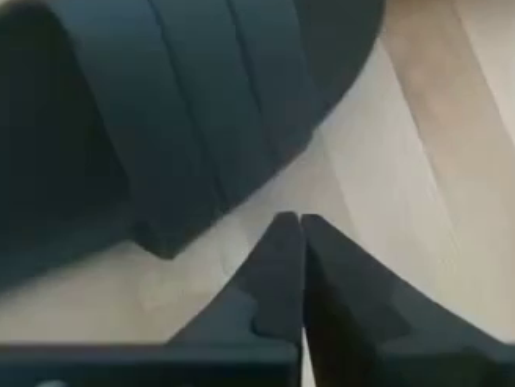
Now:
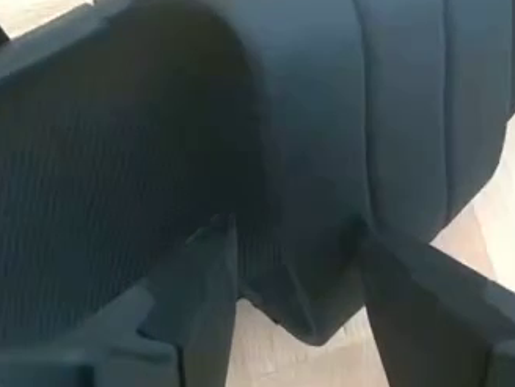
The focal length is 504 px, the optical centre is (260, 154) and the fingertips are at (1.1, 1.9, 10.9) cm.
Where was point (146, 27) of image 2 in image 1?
[23, 29]
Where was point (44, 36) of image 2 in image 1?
out of view
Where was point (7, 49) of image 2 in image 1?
out of view
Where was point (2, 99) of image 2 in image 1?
out of view
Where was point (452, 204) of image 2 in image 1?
[277, 164]
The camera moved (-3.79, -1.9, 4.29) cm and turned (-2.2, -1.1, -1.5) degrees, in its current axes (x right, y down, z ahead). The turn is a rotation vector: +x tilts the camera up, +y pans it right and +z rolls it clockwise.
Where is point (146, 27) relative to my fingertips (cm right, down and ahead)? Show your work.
In image 1: (23, 29)
Lens distortion: small
Corrected for the turn = (23, 29) rotated by (2.2, 1.1, 1.5) degrees = (36, 3)
Parallax in x = 36 − 146 = -110 px
Pixels from centre = 36 − 260 = -224 px
Depth = (focal length × move right − pixels from centre × move ahead) ÷ parallax = (504 × (-3.79) − (-224) × 4.29) ÷ (-110) = (-1910.16 − (-960.96)) ÷ (-110) = -949.2 ÷ (-110) = 8.6 cm
Right of the camera = (x − centre x) × depth ÷ focal length = (146 − 260) × 8.6 ÷ 504 = -1.9 cm
Down from the camera = (y − centre y) × depth ÷ focal length = (27 − 154) × 8.6 ÷ 504 = -2.2 cm
Offset = (right, down, depth) − fingertips = (-1.9, -2.2, 8.6) − (1.1, 1.9, 10.9) = (-3.0, -4.1, -2.3) cm
Between the fingers? no
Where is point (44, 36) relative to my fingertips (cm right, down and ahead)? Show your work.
In image 1: out of view, so can't triangulate
Estimated depth ≈ 9.5 cm
Right of the camera = (x − centre x) × depth ÷ focal length = (44 − 260) × 9.5 ÷ 504 = -4.1 cm
Down from the camera = (y − centre y) × depth ÷ focal length = (36 − 154) × 9.5 ÷ 504 = -2.2 cm
Offset = (right, down, depth) − fingertips = (-4.1, -2.2, 9.5) − (1.1, 1.9, 10.9) = (-5.2, -4.1, -1.4) cm
Between the fingers? no
